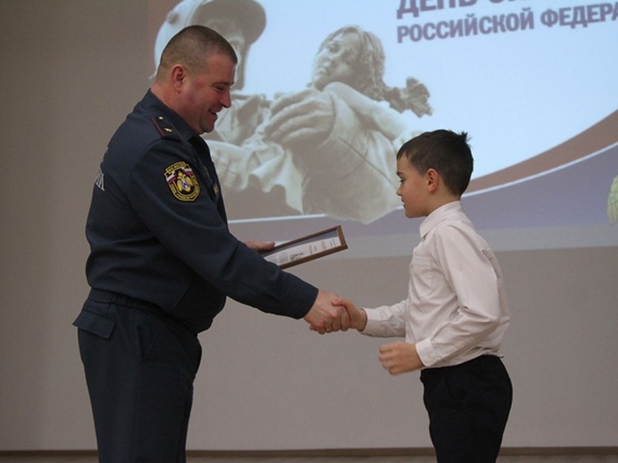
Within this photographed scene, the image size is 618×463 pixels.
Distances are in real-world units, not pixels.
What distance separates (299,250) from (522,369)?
8.08 feet

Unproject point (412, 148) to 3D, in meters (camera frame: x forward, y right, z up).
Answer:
(2.08, 0.28, 0.22)

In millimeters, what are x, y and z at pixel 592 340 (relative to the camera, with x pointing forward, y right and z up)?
(4132, 1507, -580)

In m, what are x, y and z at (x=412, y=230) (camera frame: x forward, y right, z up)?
(4.33, 0.58, 0.01)

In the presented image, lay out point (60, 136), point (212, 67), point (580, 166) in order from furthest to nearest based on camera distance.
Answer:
point (60, 136) > point (580, 166) > point (212, 67)

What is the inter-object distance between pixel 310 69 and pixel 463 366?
9.38ft

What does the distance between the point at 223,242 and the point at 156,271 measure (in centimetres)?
17

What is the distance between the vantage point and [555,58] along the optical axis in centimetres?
407

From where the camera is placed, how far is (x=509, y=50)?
13.6 feet

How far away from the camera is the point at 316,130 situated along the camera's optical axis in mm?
4492

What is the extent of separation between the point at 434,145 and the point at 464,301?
1.51 ft

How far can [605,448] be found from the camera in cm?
410

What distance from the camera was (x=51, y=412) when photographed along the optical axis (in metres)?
4.90

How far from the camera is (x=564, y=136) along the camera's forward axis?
407 cm

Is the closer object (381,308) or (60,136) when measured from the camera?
(381,308)

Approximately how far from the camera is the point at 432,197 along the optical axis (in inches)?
80.8

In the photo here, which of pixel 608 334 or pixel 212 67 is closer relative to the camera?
pixel 212 67

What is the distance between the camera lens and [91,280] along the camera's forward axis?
6.27 feet

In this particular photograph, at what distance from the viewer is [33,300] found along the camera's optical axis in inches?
195

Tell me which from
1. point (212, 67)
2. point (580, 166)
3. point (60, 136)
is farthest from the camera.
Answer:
point (60, 136)

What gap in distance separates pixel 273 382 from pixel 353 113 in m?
1.63

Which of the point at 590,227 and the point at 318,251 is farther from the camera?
the point at 590,227

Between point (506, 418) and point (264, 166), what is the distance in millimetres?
2853
